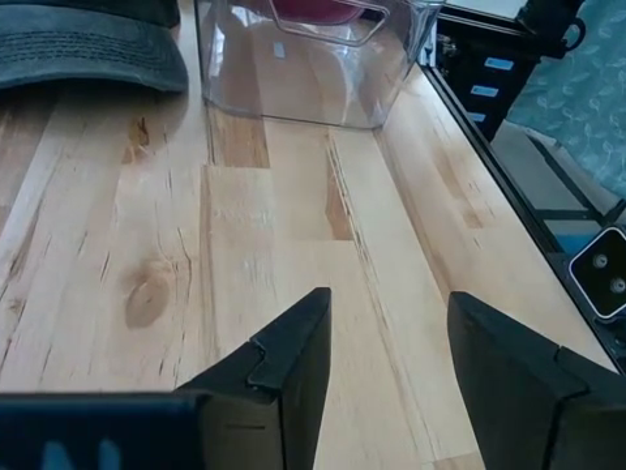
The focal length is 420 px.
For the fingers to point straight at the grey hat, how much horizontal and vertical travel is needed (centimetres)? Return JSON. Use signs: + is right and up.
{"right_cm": -21.1, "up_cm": 7.9}
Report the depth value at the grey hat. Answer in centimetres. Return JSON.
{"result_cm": 24.1}
